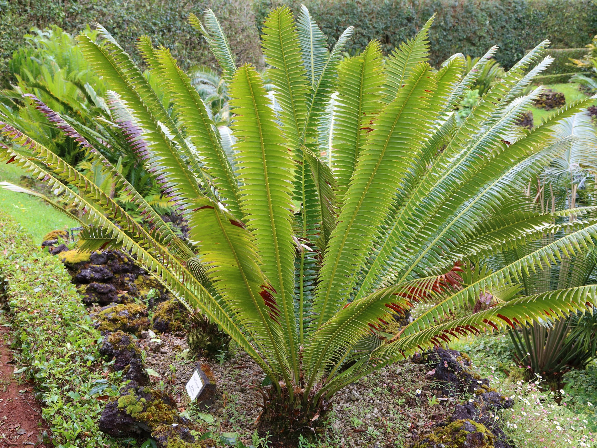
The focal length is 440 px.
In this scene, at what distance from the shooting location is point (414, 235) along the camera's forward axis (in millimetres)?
2828

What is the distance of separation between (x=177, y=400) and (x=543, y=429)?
7.94 feet

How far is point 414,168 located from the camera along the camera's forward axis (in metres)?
2.82

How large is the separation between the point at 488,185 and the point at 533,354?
7.39ft

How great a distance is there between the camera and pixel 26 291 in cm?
371

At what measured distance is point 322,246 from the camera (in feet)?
9.22

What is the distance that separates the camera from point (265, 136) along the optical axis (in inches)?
78.1

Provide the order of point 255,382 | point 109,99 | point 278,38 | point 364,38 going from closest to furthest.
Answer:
point 278,38
point 255,382
point 109,99
point 364,38

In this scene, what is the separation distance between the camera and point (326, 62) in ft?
10.5

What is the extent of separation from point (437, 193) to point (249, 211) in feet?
4.20

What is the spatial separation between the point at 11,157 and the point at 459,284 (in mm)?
2133

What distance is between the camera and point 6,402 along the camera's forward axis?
2999 millimetres

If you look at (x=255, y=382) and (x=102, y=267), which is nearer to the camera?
(x=255, y=382)

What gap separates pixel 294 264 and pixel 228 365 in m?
1.38

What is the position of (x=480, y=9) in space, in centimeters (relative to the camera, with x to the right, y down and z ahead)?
(788, -927, 1923)

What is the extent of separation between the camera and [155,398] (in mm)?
2537

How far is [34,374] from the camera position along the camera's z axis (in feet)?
9.74

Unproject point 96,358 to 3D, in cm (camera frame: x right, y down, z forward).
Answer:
(-138, 92, 304)

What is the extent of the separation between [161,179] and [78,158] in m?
5.41

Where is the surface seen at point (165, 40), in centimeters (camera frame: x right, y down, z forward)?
(-388, -533, 1295)

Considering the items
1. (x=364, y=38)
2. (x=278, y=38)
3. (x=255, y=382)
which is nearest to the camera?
(x=278, y=38)

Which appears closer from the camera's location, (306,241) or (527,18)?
(306,241)

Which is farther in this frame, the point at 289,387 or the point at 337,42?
the point at 337,42
